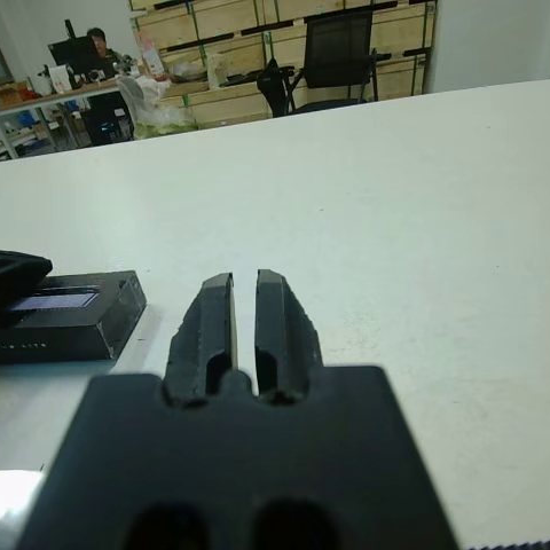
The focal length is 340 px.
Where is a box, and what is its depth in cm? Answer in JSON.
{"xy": [40, 322], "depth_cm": 18.4}
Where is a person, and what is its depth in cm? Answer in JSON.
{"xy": [97, 39], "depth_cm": 306.5}
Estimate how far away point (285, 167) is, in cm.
39.7
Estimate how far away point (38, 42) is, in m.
3.629
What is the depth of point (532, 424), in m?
0.125
